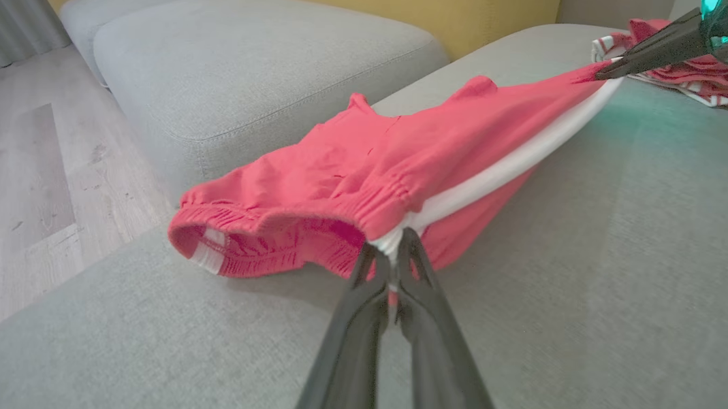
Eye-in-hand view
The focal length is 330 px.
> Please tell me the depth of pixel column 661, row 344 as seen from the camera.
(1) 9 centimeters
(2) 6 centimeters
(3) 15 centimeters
3
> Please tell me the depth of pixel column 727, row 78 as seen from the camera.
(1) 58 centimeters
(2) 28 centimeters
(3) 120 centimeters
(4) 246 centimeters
2
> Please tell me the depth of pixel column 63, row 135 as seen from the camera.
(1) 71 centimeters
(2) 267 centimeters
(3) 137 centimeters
3
